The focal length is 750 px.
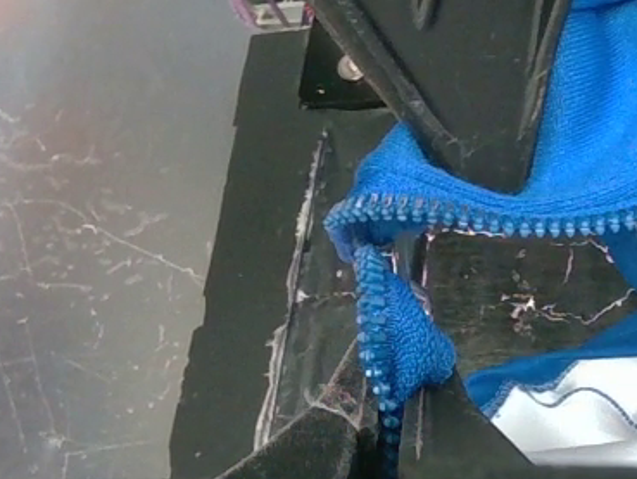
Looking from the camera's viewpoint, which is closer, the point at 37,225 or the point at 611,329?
the point at 611,329

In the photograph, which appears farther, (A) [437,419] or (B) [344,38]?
(B) [344,38]

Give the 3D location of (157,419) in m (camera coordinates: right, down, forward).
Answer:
(-0.083, 0.096, 0.415)

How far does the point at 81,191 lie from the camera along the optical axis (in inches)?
19.63

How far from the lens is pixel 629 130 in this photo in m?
0.124

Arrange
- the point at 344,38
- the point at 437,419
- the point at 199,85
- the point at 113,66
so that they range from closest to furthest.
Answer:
the point at 437,419
the point at 344,38
the point at 199,85
the point at 113,66

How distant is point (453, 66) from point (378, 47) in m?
0.013

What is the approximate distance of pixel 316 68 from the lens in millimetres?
454

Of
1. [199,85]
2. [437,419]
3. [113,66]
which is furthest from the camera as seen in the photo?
[113,66]

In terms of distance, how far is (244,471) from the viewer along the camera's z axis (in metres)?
0.084

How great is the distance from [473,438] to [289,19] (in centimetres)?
42.4

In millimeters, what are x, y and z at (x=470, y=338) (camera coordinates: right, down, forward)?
(75, 48, 358)

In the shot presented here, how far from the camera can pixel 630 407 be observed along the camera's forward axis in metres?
0.300

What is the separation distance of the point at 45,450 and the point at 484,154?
0.381 metres

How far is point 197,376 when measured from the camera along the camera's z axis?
0.414m

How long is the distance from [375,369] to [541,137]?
0.054 m

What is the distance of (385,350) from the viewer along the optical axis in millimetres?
111

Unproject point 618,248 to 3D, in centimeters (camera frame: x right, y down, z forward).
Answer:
(11.3, 0.3, 26.7)

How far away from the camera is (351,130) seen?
1.415ft

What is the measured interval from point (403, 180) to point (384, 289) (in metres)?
0.018

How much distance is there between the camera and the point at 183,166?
1.546ft

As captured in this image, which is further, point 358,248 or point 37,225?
point 37,225
